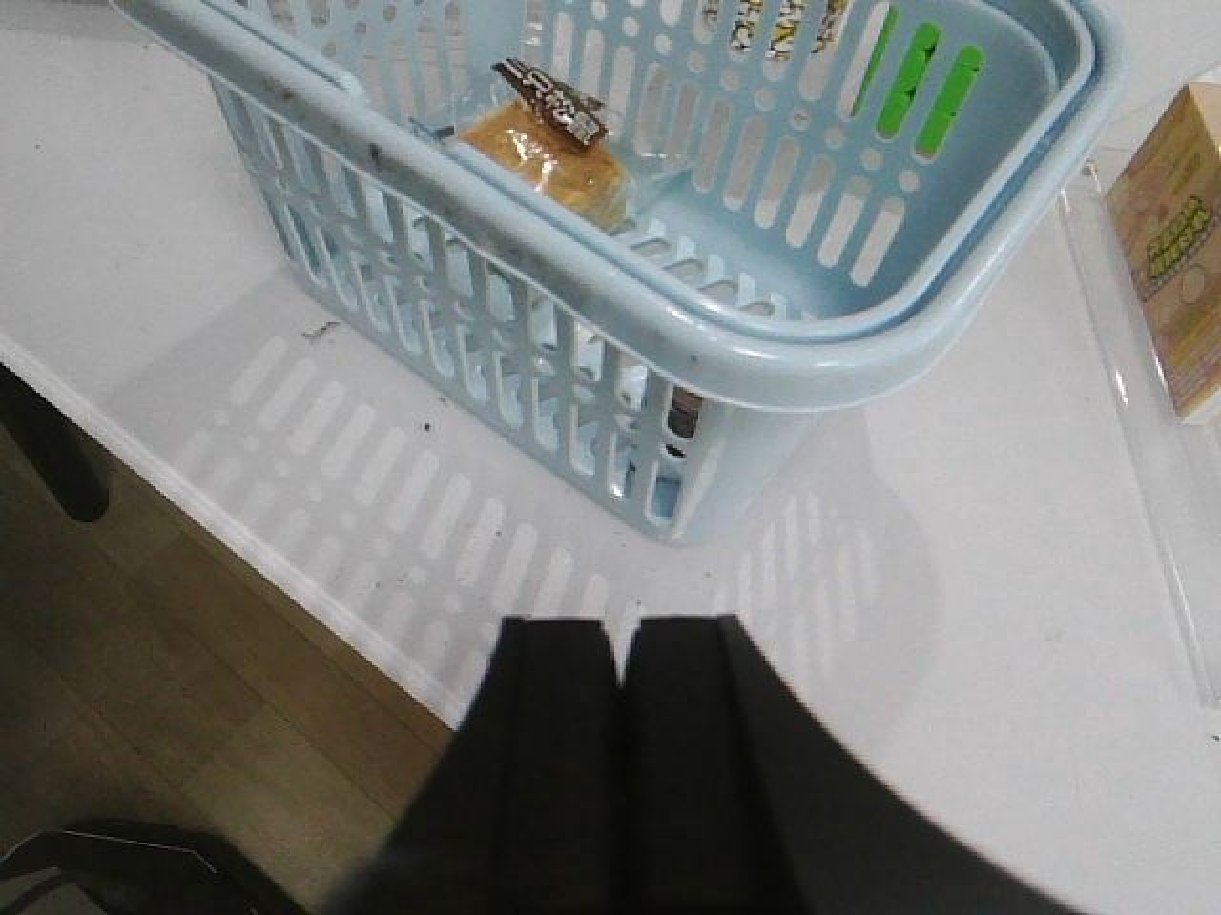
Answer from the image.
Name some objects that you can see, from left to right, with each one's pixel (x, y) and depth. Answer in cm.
packaged bread: [552, 134]; 44.9 cm
light blue plastic basket: [842, 214]; 45.8 cm
brown cardboard box: [1166, 204]; 48.1 cm
clear plastic container: [1176, 466]; 45.5 cm

